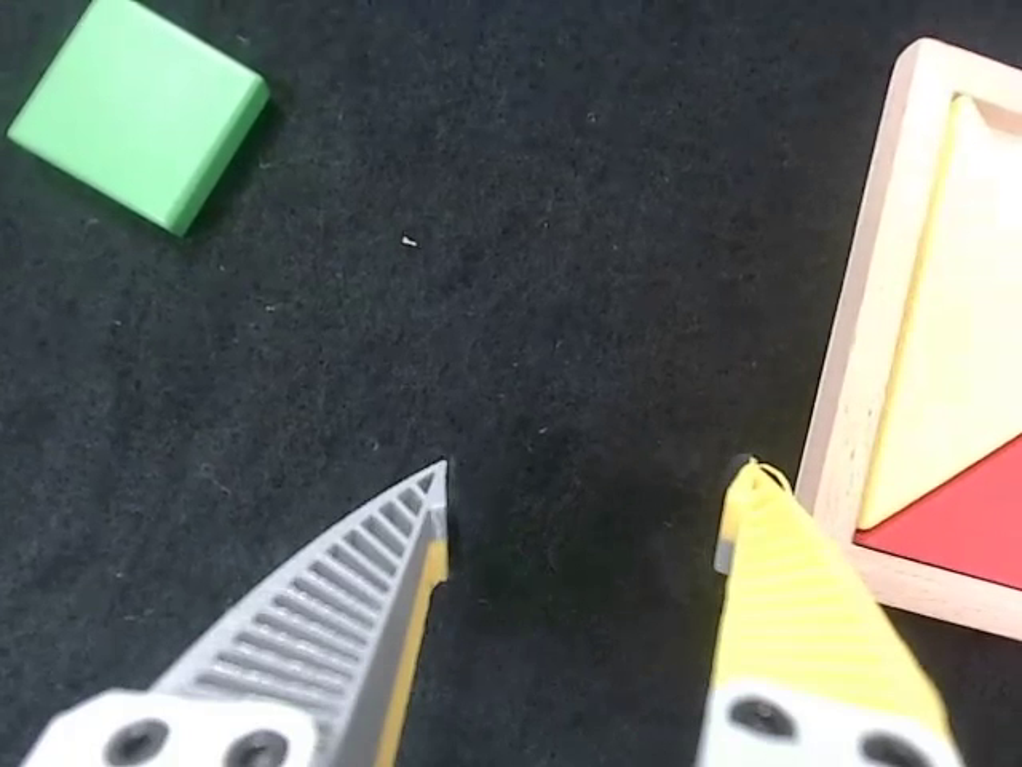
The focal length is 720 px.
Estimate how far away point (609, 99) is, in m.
0.160
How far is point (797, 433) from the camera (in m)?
0.157
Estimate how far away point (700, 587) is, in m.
0.153
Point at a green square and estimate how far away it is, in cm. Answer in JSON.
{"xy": [142, 109], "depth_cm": 14.3}
